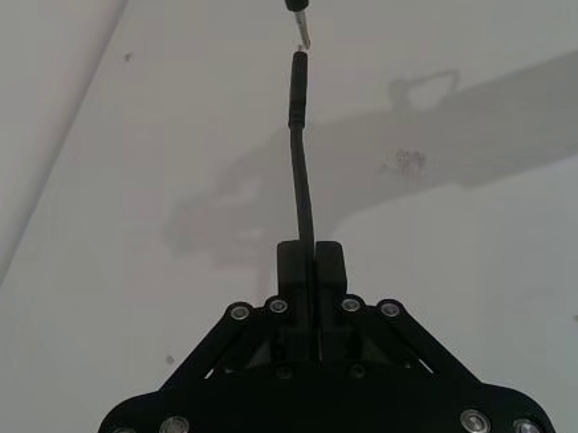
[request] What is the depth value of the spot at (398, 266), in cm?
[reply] approx. 28.5 cm
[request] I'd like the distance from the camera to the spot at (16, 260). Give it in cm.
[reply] approx. 40.9 cm
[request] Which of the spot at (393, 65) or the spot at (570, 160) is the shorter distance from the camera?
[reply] the spot at (570, 160)
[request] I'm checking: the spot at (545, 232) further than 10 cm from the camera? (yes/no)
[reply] yes
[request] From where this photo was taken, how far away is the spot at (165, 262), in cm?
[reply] approx. 34.7 cm
